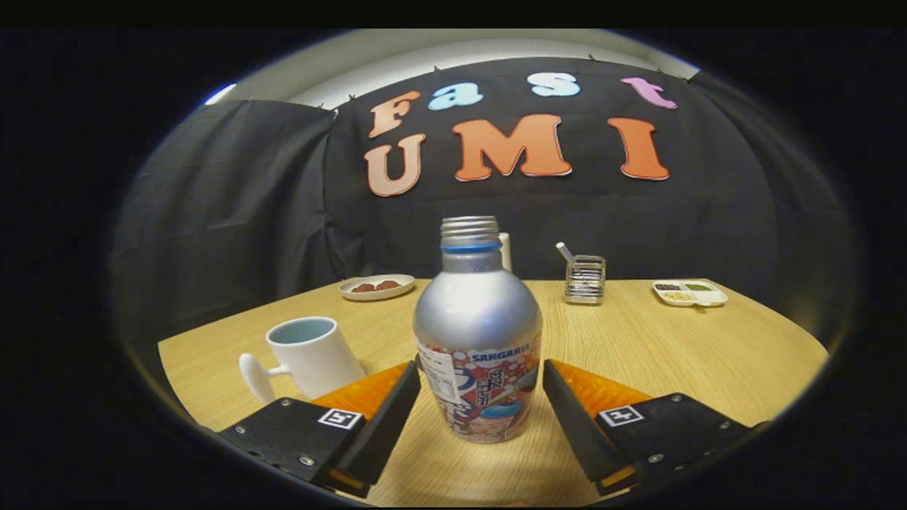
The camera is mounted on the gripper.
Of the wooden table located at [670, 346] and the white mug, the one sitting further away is the wooden table.
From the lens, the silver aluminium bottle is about 11.6 cm away.
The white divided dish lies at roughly 40.8 cm from the camera.
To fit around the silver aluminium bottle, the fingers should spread 6.6 cm.
